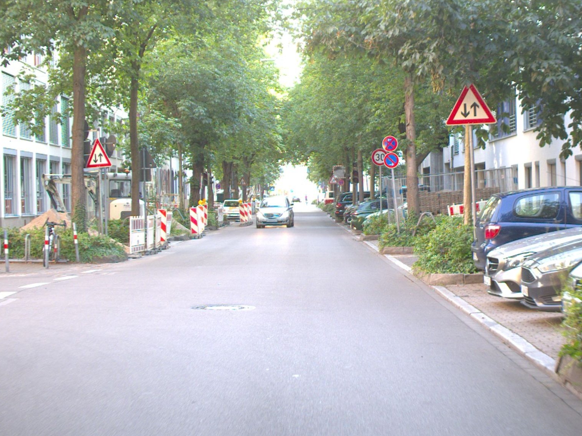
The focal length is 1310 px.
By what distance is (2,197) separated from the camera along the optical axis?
50212 mm

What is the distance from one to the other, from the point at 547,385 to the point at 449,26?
35.4 ft

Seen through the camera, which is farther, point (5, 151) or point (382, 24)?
point (5, 151)

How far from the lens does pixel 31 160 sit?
53498 mm

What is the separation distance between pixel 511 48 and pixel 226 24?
1917 cm

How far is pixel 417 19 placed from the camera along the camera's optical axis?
2116 centimetres

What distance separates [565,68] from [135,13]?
1153 cm

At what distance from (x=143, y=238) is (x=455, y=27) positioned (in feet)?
53.7

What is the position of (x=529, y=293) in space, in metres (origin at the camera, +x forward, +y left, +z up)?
(14.85, -2.72, -0.86)

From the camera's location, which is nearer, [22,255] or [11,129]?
[22,255]

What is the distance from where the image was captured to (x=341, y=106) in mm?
53991

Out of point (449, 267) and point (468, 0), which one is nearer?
point (468, 0)

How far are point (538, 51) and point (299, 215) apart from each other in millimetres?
47219

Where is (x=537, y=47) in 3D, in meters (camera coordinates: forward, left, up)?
(20.64, -3.91, 2.68)

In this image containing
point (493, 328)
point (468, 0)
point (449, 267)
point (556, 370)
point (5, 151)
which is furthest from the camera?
point (5, 151)

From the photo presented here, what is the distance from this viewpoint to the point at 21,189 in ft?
173

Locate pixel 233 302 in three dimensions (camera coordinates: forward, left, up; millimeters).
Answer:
(17568, 769, -1126)

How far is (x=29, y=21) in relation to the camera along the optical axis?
2925cm

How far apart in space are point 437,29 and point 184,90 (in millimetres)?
37825

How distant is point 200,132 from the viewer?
201 ft

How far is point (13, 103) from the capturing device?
165 feet

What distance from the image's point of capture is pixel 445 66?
21.5 meters

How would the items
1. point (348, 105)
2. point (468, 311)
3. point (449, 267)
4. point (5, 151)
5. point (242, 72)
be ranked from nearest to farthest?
point (468, 311), point (449, 267), point (5, 151), point (348, 105), point (242, 72)
